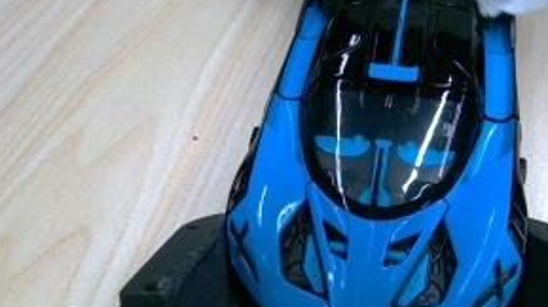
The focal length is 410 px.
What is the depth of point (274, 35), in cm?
15.2
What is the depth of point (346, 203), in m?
0.088
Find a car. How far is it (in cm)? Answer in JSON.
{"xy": [378, 224], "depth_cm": 9.1}
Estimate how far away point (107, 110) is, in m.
0.139
